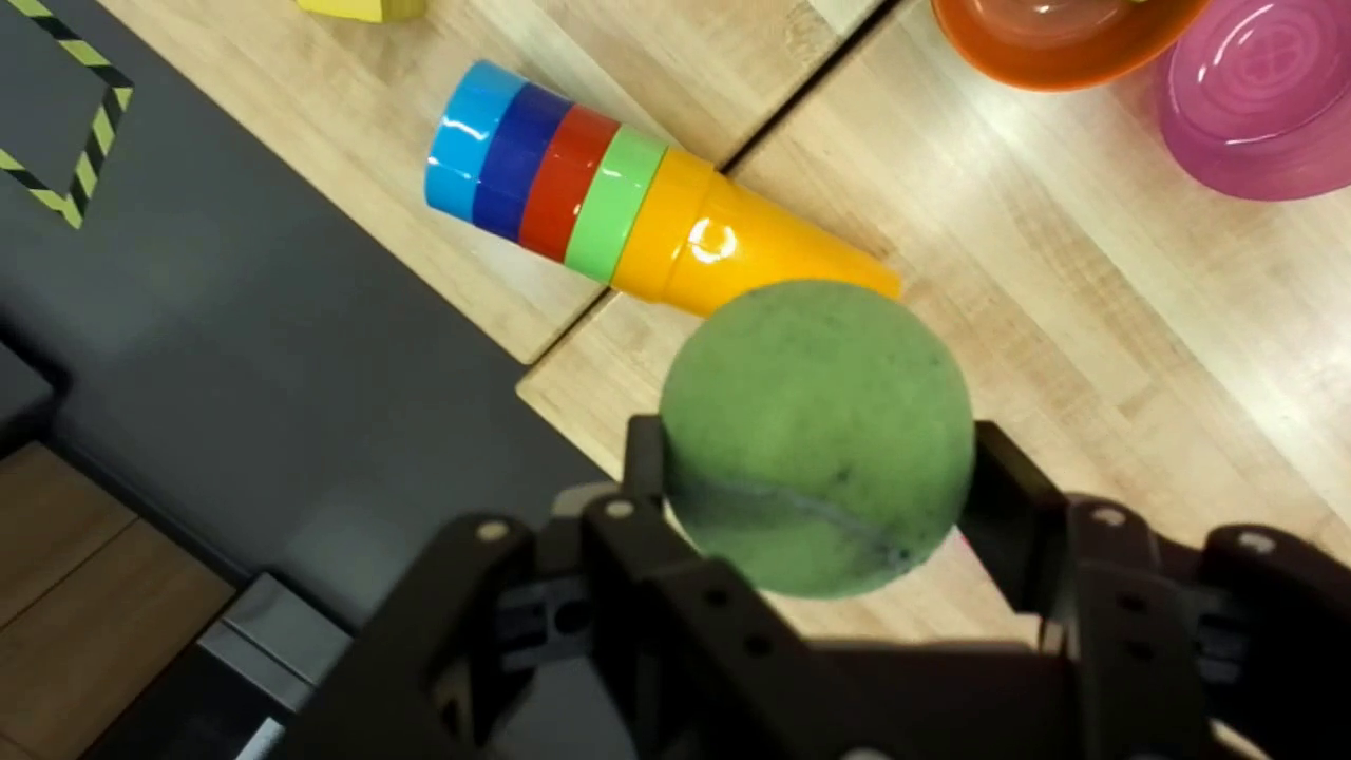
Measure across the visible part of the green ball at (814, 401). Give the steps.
Real span ≈ 6.4 cm
Edges: (803, 281), (834, 596)
Span in the image = √((834 - 803)² + (596 - 281)²) = 317 px
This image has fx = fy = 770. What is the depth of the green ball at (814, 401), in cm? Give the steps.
Distance from the camera = focal length × real span / span in the image = 770 × 6.4 / 317 = 15.5 cm
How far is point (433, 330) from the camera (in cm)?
182.1
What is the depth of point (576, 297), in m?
0.533
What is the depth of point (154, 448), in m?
2.233
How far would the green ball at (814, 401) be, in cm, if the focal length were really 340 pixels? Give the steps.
Distance from the camera = focal length × real span / span in the image = 340 × 6.4 / 317 = 6.9 cm
